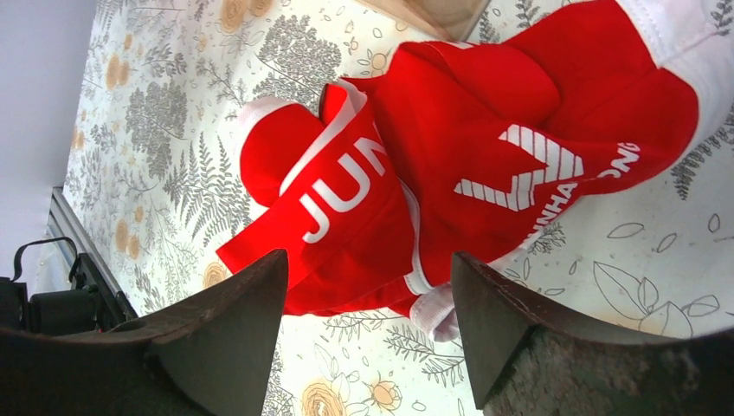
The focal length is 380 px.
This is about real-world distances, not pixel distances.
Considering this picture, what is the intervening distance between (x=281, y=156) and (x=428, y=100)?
84 mm

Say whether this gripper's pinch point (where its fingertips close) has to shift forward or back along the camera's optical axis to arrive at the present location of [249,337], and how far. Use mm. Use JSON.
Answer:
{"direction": "back", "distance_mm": 47}

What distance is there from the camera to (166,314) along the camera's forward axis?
3.28 inches

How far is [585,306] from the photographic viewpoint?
15.4cm

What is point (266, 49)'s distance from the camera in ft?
0.95

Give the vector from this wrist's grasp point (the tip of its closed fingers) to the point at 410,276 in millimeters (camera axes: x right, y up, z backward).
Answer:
(19, -12, -21)

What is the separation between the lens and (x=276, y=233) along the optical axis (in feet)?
0.54

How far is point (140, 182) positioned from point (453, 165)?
405mm

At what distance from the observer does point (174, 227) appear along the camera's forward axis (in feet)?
1.22

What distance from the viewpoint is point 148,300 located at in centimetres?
40.2

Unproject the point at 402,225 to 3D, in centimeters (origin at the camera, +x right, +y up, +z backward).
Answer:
(1.4, -0.6, -16.2)

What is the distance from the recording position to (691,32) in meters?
0.13

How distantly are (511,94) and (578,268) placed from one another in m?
0.08

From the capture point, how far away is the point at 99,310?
0.45m

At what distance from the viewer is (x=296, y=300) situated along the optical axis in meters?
0.18

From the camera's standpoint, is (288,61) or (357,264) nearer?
(357,264)

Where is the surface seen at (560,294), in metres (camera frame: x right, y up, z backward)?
(0.082, -0.035, -0.160)

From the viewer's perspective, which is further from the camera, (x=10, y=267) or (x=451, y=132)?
(x=10, y=267)

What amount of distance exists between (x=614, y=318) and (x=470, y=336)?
0.238 ft

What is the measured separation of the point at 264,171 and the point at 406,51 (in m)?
0.09

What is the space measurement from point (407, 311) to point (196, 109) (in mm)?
284

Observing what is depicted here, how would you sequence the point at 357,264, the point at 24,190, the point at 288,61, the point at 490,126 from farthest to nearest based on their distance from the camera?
the point at 24,190
the point at 288,61
the point at 357,264
the point at 490,126

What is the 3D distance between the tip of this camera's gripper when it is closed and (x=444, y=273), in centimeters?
3.8

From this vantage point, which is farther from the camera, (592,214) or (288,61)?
(288,61)

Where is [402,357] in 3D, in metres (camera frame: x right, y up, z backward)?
(0.018, -0.080, -0.207)

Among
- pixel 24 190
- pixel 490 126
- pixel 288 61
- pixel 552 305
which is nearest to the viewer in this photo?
pixel 552 305

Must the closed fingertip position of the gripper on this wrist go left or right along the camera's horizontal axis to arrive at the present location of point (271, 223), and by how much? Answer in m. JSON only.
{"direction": "left", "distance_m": 0.042}
